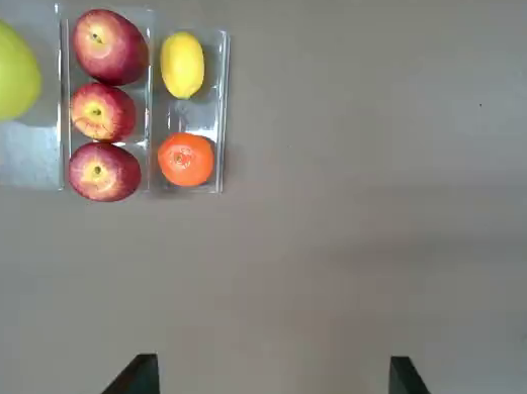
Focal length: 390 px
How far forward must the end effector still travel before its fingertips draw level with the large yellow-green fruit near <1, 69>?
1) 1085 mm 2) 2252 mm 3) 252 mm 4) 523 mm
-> 3) 252 mm
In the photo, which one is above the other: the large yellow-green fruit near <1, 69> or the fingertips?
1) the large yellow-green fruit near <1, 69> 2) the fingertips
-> 1) the large yellow-green fruit near <1, 69>
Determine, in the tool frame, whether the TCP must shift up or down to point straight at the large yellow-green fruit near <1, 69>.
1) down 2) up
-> 2) up
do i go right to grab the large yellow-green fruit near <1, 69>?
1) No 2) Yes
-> 1) No
